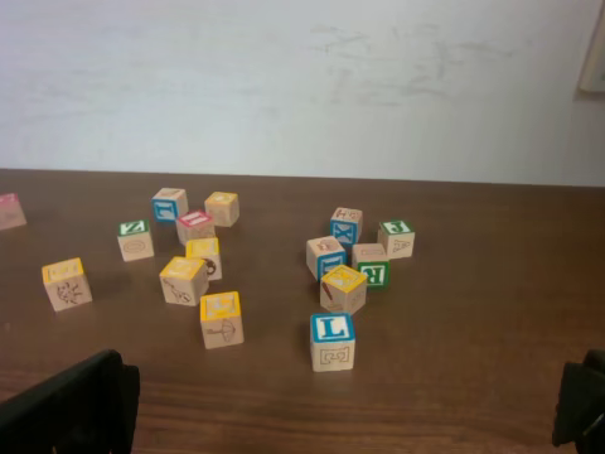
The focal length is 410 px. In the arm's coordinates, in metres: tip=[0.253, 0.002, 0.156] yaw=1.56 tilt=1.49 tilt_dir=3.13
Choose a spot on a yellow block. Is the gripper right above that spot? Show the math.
Yellow block: at (57, 271)
Spot straight below the gripper: below the picture
Gap right in the picture ≈ -0.242 m
Gap up in the picture ≈ 0.229 m
Picture right, in the arm's axes = (cos(yaw), sin(yaw)) = (cos(1.56), sin(1.56)) = (0.011, 1.000)
Picture up, in the arm's axes = (-sin(yaw), cos(yaw)) = (-1.000, 0.011)
Move = gap right · picture right + gap up · picture up = -0.242 · (0.011, 1.000) + 0.229 · (-1.000, 0.011) = (-0.232, -0.239) m
New position = tip + move = (0.253, 0.002) + (-0.232, -0.239) = (0.021, -0.237) m
Distance to move = √((-0.232)² + (-0.239)²) = 0.333 m
Lined up (within 0.02 m)? 0.333 ≥ 0.02, so no
